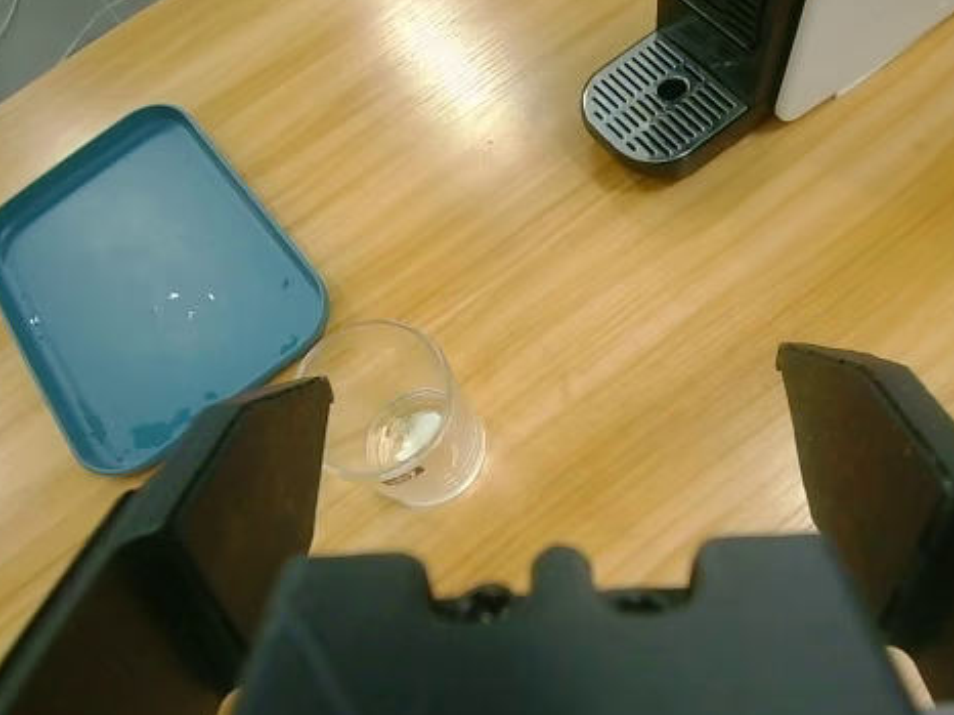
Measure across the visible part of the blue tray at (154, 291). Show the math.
Physical span: about 17.0 cm
Edge pixels: (31, 368), (257, 201)
Apparent span = sqrt((257 - 31)^2 + (368 - 201)^2) = 281 px
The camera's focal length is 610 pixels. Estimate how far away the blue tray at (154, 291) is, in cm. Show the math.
Depth = focal length * physical span / apparent span = 610 * 17.0 / 281 = 36.9 cm
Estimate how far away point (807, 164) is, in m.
0.365
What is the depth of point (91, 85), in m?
0.449
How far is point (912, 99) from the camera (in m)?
0.371
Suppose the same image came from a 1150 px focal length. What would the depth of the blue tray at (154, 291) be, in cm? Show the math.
Depth = focal length * physical span / apparent span = 1150 * 17.0 / 281 = 69.6 cm
